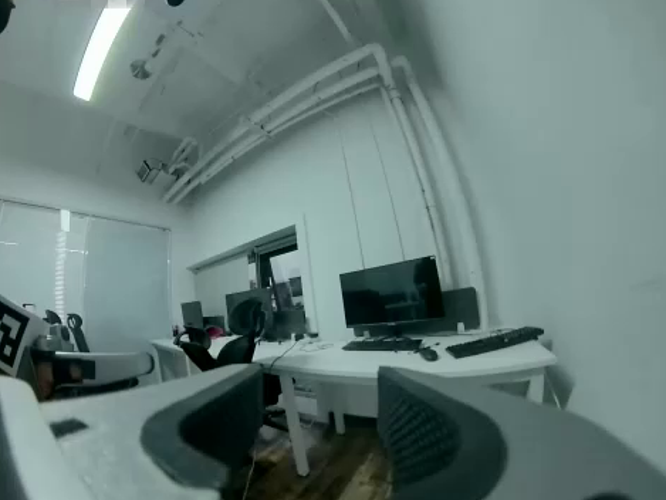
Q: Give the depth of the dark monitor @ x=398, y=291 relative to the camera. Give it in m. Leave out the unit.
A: 1.231
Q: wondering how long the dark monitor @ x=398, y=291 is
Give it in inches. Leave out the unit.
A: 23.5
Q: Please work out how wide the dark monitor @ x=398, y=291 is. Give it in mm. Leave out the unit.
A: 342
